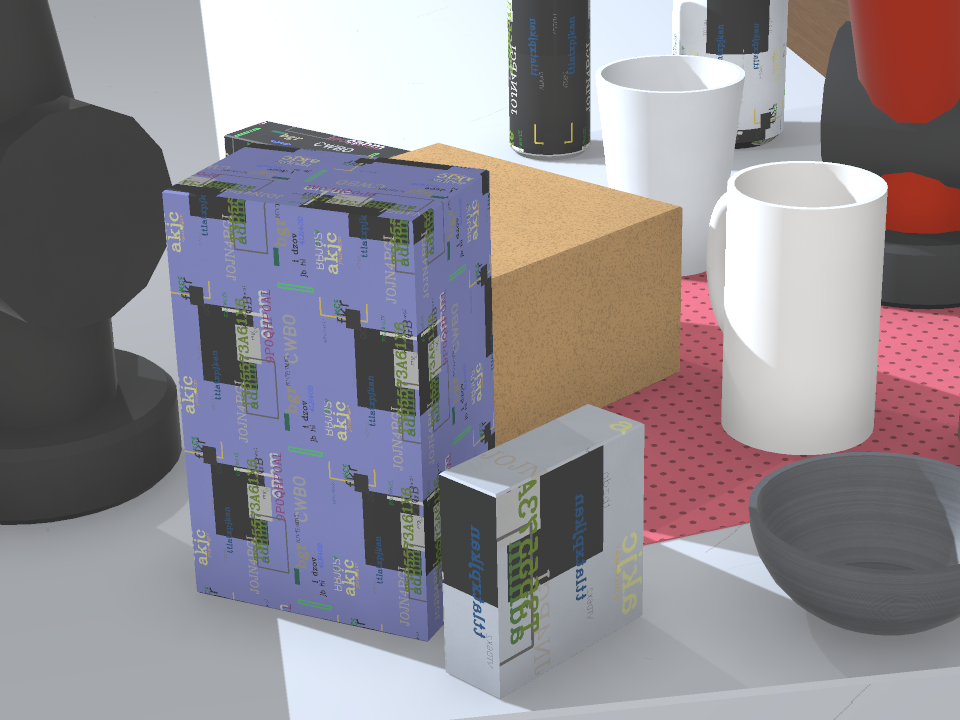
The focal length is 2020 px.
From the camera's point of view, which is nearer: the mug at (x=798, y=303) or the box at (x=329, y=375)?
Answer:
The box.
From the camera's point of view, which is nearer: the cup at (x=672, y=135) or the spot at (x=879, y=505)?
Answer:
The spot at (x=879, y=505).
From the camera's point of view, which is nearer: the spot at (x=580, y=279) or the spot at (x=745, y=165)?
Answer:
The spot at (x=580, y=279).
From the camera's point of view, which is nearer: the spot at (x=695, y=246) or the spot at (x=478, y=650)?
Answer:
The spot at (x=478, y=650).
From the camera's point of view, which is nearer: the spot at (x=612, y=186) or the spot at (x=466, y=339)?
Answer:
The spot at (x=466, y=339).
